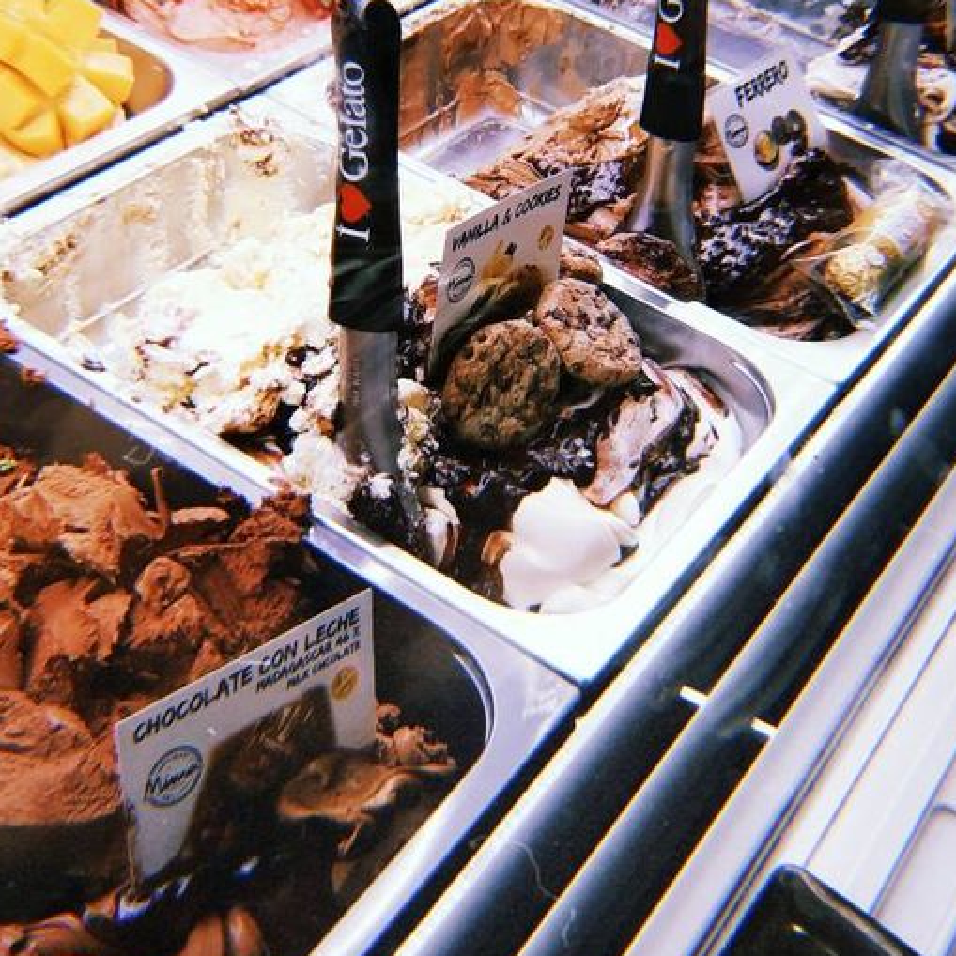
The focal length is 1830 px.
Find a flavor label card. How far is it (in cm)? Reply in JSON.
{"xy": [245, 731], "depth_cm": 54.4}
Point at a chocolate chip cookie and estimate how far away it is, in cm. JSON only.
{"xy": [502, 385], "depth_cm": 68.7}
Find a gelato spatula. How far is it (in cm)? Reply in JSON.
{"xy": [367, 230], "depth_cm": 59.0}
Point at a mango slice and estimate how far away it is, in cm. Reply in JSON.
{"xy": [23, 55], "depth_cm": 82.1}
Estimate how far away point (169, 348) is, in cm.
72.9
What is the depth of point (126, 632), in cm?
58.9
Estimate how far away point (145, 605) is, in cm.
59.7
